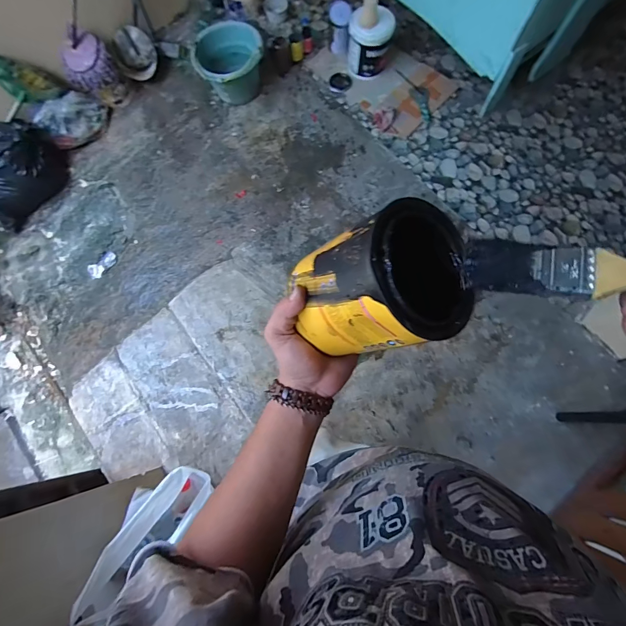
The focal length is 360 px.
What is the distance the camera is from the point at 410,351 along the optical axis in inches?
50.45

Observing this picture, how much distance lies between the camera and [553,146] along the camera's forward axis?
149.8 cm

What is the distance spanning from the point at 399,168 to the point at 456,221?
334 mm

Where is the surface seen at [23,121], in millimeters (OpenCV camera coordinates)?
(-1197, -794, 1474)

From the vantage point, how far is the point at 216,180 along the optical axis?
152.3 cm

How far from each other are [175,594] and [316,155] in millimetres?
1544

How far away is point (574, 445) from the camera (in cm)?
116.9

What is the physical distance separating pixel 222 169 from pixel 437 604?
63.56 inches

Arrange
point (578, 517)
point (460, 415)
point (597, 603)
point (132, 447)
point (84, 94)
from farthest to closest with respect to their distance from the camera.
point (84, 94)
point (132, 447)
point (460, 415)
point (578, 517)
point (597, 603)

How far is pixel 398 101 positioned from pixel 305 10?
0.685 m

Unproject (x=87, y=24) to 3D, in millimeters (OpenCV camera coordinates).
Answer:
(-914, -1172, 1445)

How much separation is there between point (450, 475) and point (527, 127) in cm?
172.3

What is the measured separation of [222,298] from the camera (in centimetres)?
141.7

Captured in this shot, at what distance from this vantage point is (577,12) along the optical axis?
4.361 ft

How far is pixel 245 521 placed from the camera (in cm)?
29.0

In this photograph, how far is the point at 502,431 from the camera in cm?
120.3

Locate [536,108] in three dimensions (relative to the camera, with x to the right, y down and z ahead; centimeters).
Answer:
(96.8, -88.5, 154.1)

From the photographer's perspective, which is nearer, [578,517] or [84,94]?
[578,517]

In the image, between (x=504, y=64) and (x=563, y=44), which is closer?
(x=504, y=64)

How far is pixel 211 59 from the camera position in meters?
1.507

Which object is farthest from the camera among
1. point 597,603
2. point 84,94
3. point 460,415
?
point 84,94

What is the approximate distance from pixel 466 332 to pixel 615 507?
617mm

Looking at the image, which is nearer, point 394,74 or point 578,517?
point 578,517
